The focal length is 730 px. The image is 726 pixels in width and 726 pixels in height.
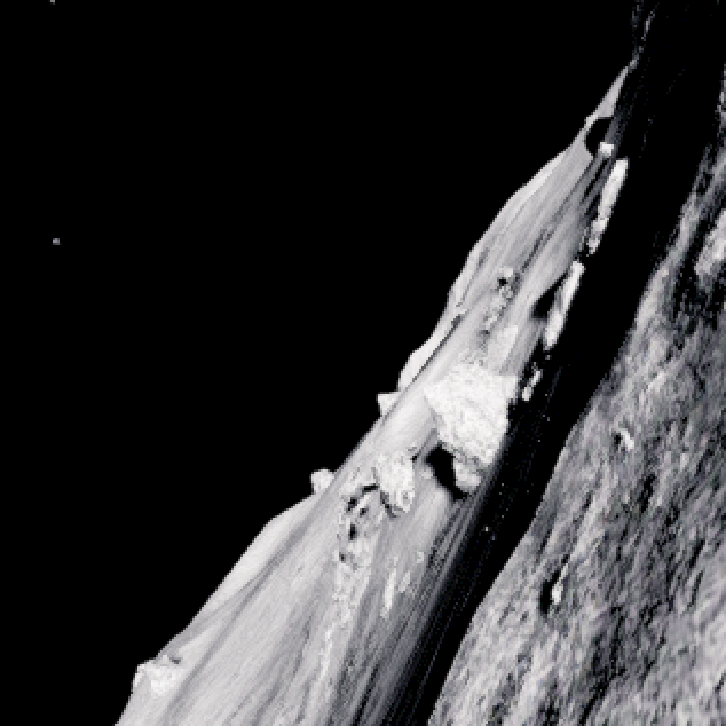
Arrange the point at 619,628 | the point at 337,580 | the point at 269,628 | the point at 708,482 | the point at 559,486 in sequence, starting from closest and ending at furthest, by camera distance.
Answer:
the point at 708,482 < the point at 619,628 < the point at 559,486 < the point at 337,580 < the point at 269,628

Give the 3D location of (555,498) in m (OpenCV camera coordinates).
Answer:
(0.99, 0.67, 3.66)

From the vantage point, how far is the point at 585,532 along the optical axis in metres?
3.03

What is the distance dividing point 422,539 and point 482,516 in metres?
10.8

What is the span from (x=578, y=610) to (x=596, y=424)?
3.27 feet

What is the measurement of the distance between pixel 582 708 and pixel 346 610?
29768mm

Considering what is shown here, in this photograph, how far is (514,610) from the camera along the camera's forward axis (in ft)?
11.1

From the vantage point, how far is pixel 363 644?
1083 inches

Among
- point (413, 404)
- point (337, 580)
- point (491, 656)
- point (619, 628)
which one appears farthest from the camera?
point (413, 404)

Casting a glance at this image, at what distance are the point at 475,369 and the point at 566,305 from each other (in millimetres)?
7421

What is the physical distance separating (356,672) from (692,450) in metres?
26.9

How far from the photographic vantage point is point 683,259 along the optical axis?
334cm

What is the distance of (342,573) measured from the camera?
3344cm

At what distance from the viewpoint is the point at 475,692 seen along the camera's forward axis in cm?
337

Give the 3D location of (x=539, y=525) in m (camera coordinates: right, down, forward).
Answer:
(0.93, 0.82, 3.73)

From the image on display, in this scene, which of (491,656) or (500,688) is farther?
(491,656)

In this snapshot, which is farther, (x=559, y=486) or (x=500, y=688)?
(x=559, y=486)

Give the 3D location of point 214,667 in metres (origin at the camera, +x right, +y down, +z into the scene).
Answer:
(-10.29, 21.97, 56.85)

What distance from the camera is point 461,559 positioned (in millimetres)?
15578

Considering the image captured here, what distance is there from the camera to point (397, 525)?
2898cm

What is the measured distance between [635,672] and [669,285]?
1.90 meters

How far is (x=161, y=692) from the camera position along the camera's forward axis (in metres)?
69.7

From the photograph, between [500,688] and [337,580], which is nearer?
[500,688]
